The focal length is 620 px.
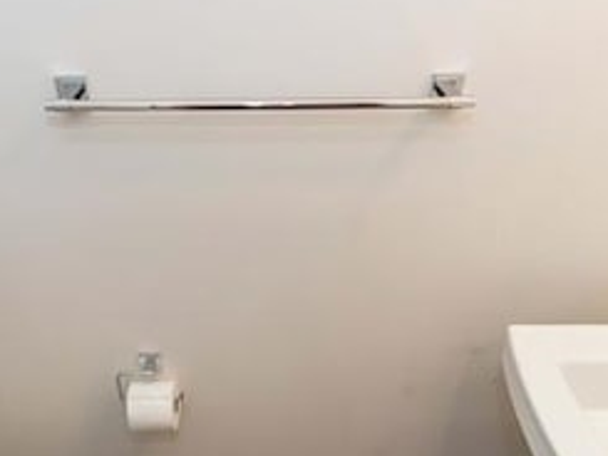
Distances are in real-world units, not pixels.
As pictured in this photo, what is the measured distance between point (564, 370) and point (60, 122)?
99 centimetres

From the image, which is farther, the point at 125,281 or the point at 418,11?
the point at 125,281

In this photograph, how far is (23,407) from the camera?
1.43 metres

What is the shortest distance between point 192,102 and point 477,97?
1.56ft

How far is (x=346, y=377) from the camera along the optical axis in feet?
4.67

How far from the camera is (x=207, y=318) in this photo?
4.35 ft

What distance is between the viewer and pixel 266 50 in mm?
1064

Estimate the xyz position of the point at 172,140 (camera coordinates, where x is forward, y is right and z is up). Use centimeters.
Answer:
(113, -24, 14)

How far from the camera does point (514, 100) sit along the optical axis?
1.13m

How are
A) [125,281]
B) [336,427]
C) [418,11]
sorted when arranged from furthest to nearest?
[336,427]
[125,281]
[418,11]

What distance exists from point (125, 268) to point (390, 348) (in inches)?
23.8

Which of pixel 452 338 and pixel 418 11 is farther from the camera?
pixel 452 338

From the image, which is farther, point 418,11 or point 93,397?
point 93,397

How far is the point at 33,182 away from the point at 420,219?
0.73m

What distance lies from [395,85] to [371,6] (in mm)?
130

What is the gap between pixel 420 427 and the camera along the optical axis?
1513 mm

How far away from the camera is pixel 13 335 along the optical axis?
1.32 m

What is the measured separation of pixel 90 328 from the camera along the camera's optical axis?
1.32m

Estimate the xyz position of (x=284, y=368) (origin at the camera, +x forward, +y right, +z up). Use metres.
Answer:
(1.40, -0.05, -0.33)

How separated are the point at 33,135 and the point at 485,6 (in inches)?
30.1

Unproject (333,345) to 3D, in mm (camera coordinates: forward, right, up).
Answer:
(1376, 62, -271)

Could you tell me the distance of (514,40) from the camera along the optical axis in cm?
108

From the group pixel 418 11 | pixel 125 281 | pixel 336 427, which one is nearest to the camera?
pixel 418 11
